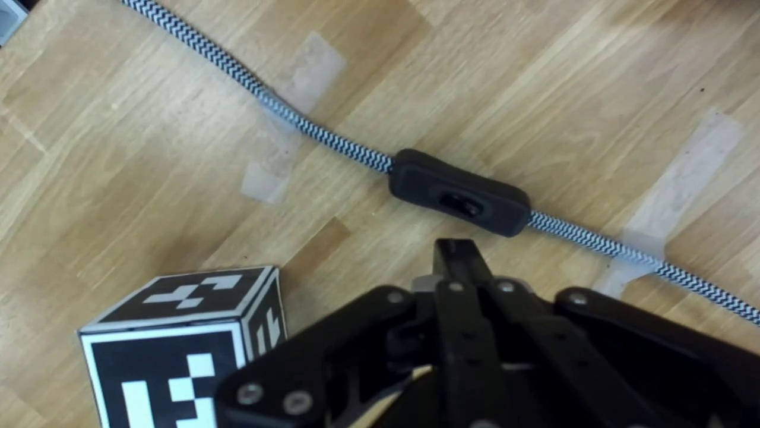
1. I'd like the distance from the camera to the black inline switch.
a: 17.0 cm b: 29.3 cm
a
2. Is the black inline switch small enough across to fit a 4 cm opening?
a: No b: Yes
b
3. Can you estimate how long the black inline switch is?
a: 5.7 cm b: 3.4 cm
a
